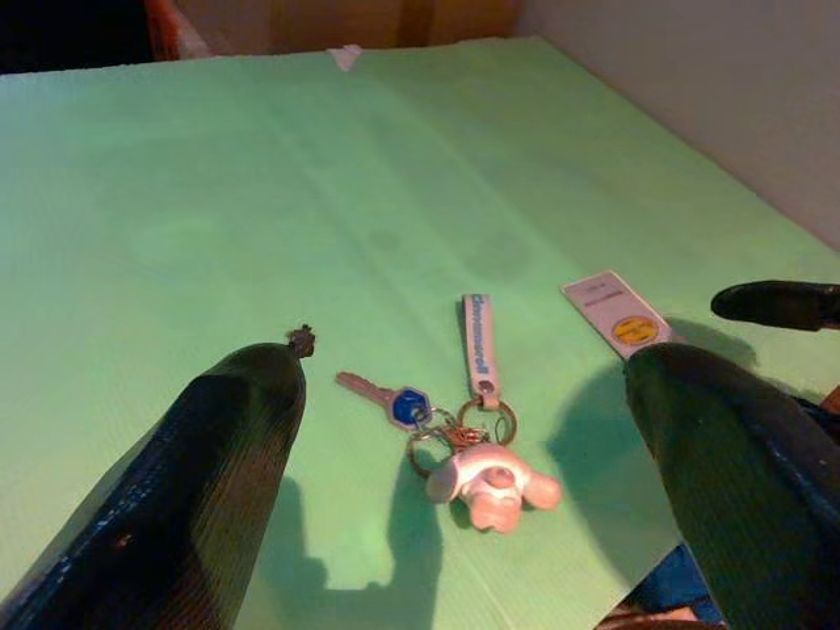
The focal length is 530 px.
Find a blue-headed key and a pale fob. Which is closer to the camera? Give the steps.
Blue-headed key: at (407, 406), depth ≈ 26.2 cm
Pale fob: at (491, 479), depth ≈ 22.2 cm
Compare the depths: 22.2 < 26.2
Answer: pale fob
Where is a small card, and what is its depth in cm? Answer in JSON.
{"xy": [625, 320], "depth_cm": 34.5}
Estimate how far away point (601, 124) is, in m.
0.53
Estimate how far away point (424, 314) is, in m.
0.31
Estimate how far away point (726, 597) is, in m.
0.07
